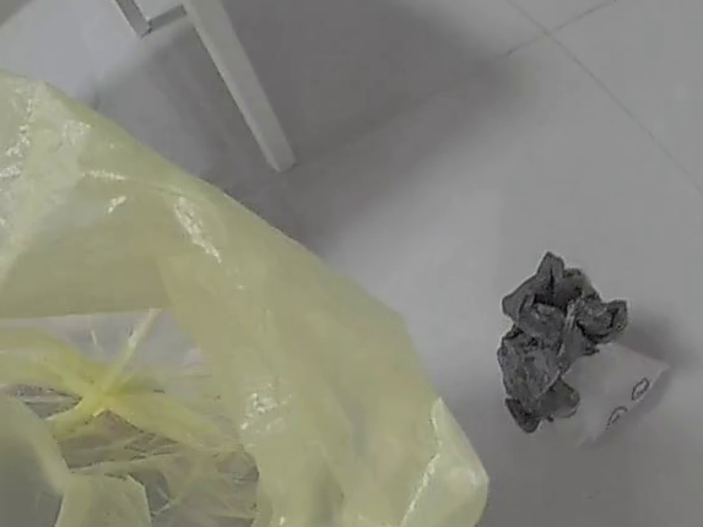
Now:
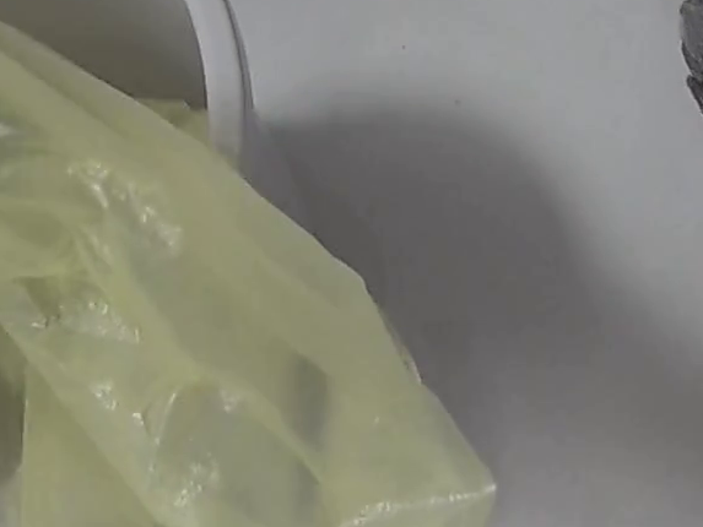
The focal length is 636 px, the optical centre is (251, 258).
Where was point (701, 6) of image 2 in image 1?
[504, 356]
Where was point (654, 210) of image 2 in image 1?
[510, 478]
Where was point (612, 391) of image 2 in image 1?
out of view
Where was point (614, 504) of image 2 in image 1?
out of view
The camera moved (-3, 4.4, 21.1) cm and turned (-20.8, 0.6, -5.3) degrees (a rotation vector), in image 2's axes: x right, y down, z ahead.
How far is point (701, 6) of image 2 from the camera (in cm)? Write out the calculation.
Match in image 1: (504, 356)
Lens distortion: too large to triangulate
Depth ≈ 25.6 cm
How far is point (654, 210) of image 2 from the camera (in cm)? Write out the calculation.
Match in image 1: (510, 478)
Lens distortion: too large to triangulate
Depth ≈ 33.7 cm
